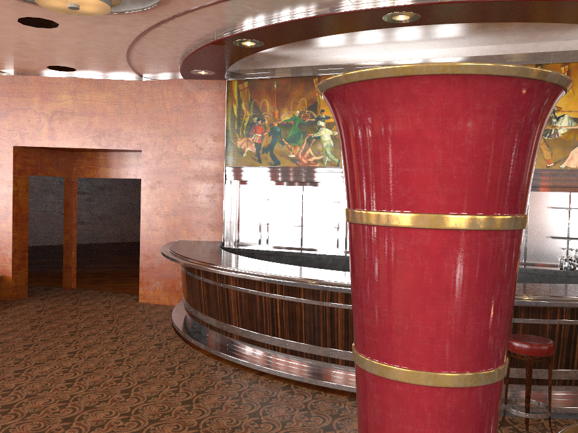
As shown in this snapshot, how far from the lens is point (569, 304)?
15.6 ft

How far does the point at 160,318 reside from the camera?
27.1 feet

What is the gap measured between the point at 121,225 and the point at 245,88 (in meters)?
12.4

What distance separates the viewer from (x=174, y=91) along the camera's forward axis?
29.7 feet

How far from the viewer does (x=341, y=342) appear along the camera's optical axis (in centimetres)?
550

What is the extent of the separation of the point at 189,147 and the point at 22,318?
3420 millimetres

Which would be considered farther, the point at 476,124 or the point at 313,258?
the point at 313,258

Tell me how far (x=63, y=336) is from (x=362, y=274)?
700 centimetres

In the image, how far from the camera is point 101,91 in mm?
9212

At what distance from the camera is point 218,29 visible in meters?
6.37

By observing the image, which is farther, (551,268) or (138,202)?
(138,202)

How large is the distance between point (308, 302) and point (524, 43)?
4503 millimetres

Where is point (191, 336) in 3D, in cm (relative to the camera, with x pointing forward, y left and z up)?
(693, 116, -143)

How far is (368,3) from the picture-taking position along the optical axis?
17.6 ft

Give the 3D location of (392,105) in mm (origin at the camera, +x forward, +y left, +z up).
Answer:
(809, -143, 153)

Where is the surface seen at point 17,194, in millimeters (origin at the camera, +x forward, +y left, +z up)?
(9227, 4321, 357)

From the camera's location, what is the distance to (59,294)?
32.4 ft

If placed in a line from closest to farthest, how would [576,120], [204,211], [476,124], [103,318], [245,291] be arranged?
[476,124]
[245,291]
[576,120]
[103,318]
[204,211]

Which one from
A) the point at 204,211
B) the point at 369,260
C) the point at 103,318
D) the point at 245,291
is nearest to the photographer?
the point at 369,260

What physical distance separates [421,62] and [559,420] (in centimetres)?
483

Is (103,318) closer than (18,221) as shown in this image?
Yes

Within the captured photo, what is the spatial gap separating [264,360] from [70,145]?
204 inches

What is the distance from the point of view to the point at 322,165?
8539 mm
